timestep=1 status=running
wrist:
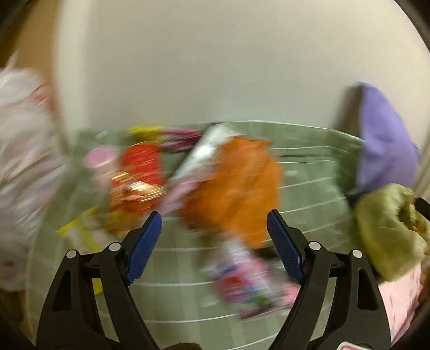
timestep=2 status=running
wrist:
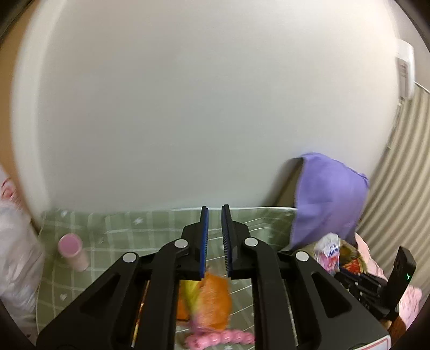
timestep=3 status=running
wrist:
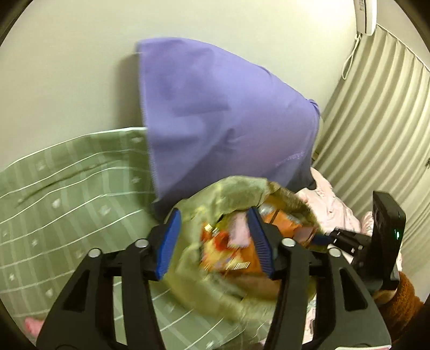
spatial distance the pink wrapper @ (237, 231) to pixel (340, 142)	74.0 inches
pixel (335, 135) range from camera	57.1 inches
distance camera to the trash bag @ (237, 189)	10.4 inches
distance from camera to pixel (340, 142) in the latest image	55.7 inches
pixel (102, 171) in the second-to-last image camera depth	9.8 inches
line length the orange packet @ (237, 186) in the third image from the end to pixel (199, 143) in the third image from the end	3.8 inches
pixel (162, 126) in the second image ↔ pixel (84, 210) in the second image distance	9.8 inches
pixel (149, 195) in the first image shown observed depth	8.2 inches
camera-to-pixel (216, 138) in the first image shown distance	10.2 inches
